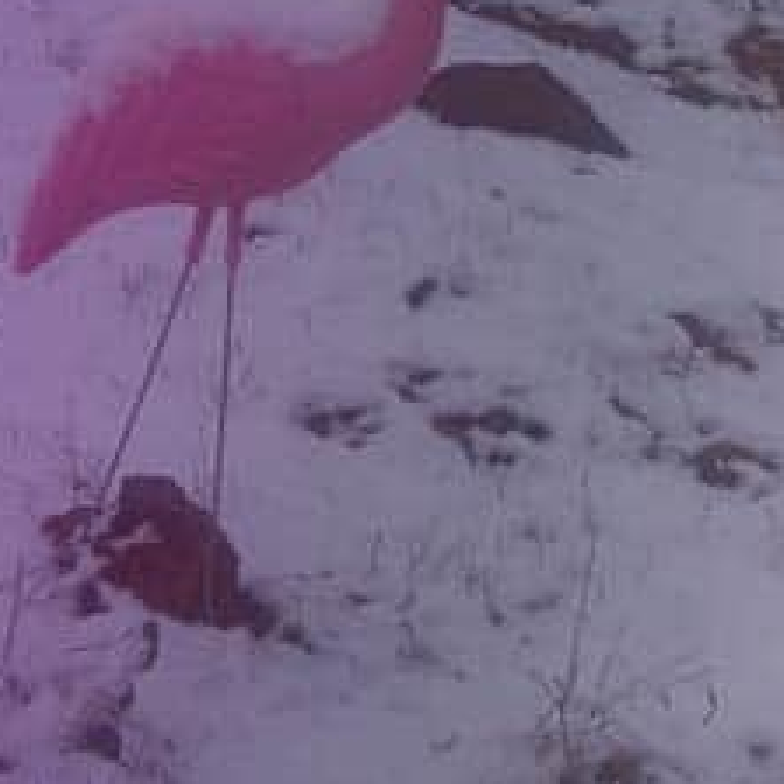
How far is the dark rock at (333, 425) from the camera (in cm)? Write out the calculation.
Edges: (295, 420), (382, 422)
Actual size ≈ 19.6 cm
Apparent size = √((382 − 295)² + (422 − 420)²) = 87 px
Focal length ≈ 1970 px
Distance = focal length × actual size / apparent size = 1970 × 19.6 / 87 = 443.8 cm
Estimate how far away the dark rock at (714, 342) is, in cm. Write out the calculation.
Edges: (671, 314), (757, 367)
Actual size ≈ 26.2 cm
Apparent size = √((757 − 671)² + (367 − 314)²) = 101 px
Distance = focal length × actual size / apparent size = 1970 × 26.2 / 101 = 511.0 cm
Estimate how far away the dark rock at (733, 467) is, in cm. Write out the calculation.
Edges: (689, 453), (773, 479)
Actual size ≈ 20.1 cm
Apparent size = √((773 − 689)² + (479 − 453)²) = 88 px
Distance = focal length × actual size / apparent size = 1970 × 20.1 / 88 = 450.0 cm
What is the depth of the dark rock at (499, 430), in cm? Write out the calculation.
Edges: (439, 436), (549, 425)
Actual size ≈ 25.1 cm
Apparent size = √((549 − 439)² + (436 − 425)²) = 111 px
Distance = focal length × actual size / apparent size = 1970 × 25.1 / 111 = 445.5 cm
